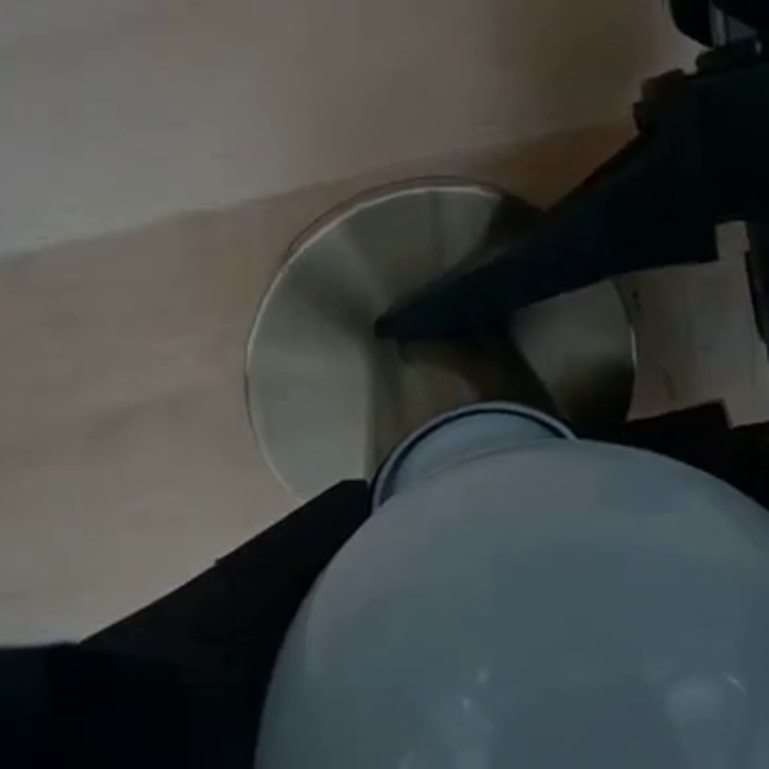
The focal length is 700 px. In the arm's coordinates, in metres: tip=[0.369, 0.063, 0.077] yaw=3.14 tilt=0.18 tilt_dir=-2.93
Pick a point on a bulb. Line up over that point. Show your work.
Bulb: at (588, 577)
Where the gripper would land: (441, 350)
Offset right in the picture ≈ -0.009 m (as if seen from straight overhead; perspective puts the point's pixel right of the landing spot)
Offset up in the picture ≈ 0.019 m (as if seen from straight overhead; perspective puts the point's pixel below the landing spot)
Picture right, in the arm's axes = (cos(yaw), sin(yaw)) = (cos(3.14), sin(3.14)) = (-1.000, 0.002)
Picture up, in the arm's axes = (-sin(yaw), cos(yaw)) = (-0.002, -1.000)
Move = offset right * picture right + offset up * picture up = -0.009 * (-1.000, 0.002) + 0.019 * (-0.002, -1.000) = (0.009, -0.019) m
Goal = tip + move = (0.369, 0.063) + (0.009, -0.019) = (0.378, 0.044) m
Distance to move = sqrt(0.009^2 + (-0.019)^2) = 0.021 m
Lined up already (within 0.02 m)? 0.021 >= 0.02, so no
